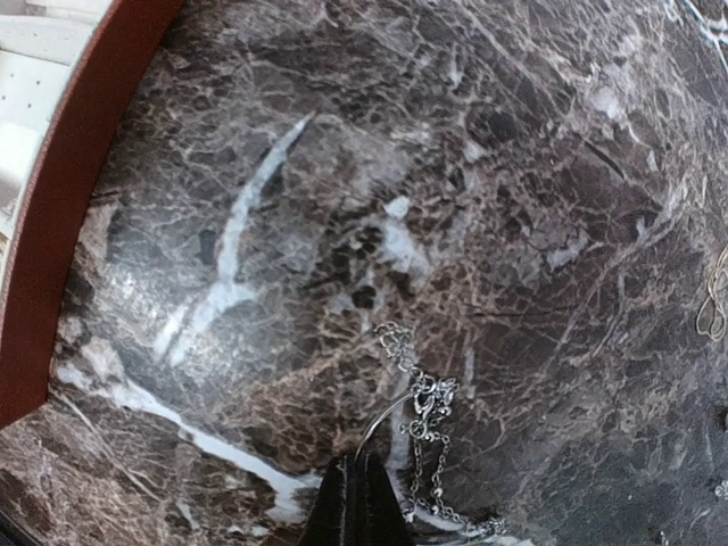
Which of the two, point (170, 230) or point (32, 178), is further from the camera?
point (170, 230)

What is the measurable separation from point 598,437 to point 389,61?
128mm

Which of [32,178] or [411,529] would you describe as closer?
[32,178]

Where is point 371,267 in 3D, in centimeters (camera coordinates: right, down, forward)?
(0.4, -0.1, 9.2)

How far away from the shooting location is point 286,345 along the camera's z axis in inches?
3.63

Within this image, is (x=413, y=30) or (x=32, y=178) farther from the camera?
(x=413, y=30)

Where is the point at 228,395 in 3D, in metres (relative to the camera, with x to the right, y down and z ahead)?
(-0.032, 0.031, 0.092)

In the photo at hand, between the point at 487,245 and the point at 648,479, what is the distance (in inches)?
4.61

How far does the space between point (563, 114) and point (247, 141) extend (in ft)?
0.282

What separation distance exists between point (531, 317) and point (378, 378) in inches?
1.72

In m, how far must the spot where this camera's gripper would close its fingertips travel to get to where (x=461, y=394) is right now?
0.035

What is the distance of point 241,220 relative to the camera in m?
0.090

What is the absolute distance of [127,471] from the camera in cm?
9.2

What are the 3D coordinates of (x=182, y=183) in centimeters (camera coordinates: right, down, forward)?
(-4.2, -2.2, 8.8)

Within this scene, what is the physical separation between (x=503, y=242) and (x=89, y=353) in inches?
4.52

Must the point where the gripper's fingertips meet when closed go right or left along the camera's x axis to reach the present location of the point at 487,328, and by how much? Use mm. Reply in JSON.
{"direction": "right", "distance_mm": 34}

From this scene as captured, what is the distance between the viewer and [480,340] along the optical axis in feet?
0.313

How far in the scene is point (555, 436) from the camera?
99 millimetres

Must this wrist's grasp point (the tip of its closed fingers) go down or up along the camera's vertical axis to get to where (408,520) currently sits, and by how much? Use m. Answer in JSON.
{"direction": "down", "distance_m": 0.020}

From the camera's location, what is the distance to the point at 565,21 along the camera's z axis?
9.1 cm

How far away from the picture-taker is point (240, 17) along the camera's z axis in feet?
0.280

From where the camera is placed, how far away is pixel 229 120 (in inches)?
3.45

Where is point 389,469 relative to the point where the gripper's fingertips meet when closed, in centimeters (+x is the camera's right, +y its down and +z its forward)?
(0.9, 0.1, 0.3)

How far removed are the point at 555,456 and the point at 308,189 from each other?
0.106m

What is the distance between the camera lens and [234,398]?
92 mm
